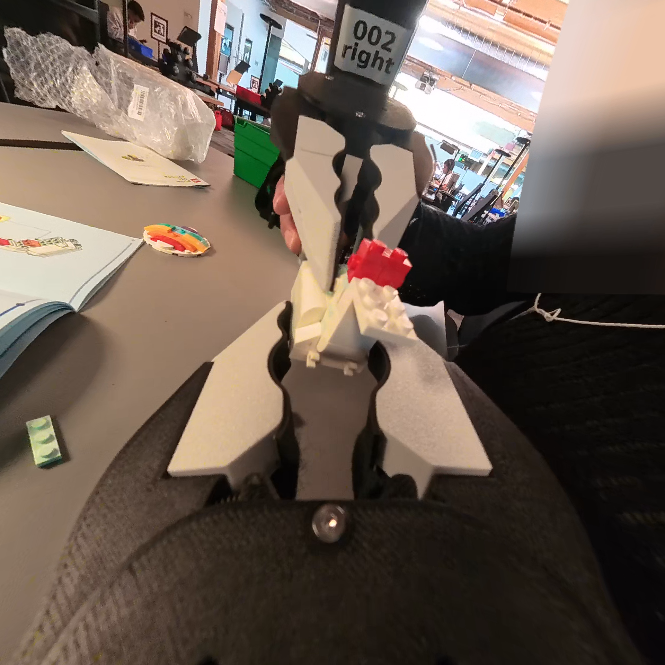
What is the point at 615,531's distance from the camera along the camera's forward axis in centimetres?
12.1

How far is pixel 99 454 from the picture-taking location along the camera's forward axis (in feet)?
0.440

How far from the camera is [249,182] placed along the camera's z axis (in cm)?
58.8

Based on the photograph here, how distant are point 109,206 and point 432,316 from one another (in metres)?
0.420

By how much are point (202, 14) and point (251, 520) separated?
750.0 cm

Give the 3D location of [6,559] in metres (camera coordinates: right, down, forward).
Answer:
(-0.117, 0.082, 0.100)

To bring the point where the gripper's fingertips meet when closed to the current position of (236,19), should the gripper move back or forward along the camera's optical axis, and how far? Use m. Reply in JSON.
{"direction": "forward", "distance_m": 4.742}

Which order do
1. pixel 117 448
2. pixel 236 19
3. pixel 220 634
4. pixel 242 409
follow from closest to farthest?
pixel 220 634
pixel 242 409
pixel 117 448
pixel 236 19

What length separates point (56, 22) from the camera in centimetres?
131.7

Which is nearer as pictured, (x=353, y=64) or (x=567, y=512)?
(x=567, y=512)

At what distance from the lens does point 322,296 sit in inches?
4.27

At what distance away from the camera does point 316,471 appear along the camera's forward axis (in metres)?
0.167

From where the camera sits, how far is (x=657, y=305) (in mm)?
160

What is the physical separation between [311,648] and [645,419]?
0.594 ft

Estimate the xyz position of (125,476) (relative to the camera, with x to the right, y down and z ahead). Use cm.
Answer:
(-4.5, 3.1, 6.1)

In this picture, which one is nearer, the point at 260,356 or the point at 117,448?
the point at 260,356

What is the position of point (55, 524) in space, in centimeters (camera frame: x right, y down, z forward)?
(-11.0, 7.6, 11.1)

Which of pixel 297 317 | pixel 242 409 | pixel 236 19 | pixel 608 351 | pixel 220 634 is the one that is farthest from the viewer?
pixel 236 19

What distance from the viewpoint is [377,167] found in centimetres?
13.9

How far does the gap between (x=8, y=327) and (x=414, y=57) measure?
262.42 inches

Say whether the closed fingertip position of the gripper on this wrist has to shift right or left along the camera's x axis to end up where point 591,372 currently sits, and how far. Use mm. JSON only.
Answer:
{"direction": "right", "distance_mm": 153}

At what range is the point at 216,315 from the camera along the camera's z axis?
0.240m

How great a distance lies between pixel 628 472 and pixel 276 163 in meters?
0.491

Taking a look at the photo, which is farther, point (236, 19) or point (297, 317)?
point (236, 19)

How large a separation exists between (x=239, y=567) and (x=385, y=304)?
0.067 m

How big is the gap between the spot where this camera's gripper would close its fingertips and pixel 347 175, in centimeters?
8.3

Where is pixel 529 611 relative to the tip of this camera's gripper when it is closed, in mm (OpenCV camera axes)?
(28, 56, -111)
